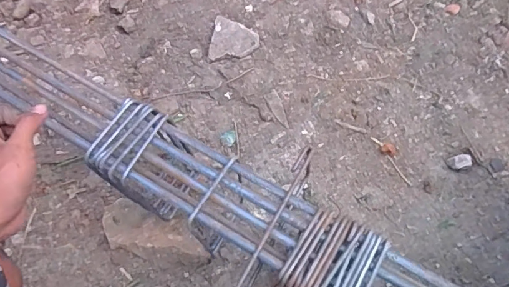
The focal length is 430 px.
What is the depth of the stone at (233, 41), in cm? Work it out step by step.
Edge pixels: (210, 40), (259, 39)
Actual size ≈ 9.1 cm
Size in pixels = √((259 - 210)² + (40 - 39)²) = 49 px
Distance from the camera = focal length · actual size / size in pixels = 430 · 9.1 / 49 = 79.9 cm
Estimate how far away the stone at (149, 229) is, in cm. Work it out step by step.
Edge pixels: (102, 215), (210, 259)
Actual size ≈ 17.0 cm
Size in pixels = √((210 - 102)² + (259 - 215)²) = 117 px
Distance from the camera = focal length · actual size / size in pixels = 430 · 17.0 / 117 = 62.5 cm
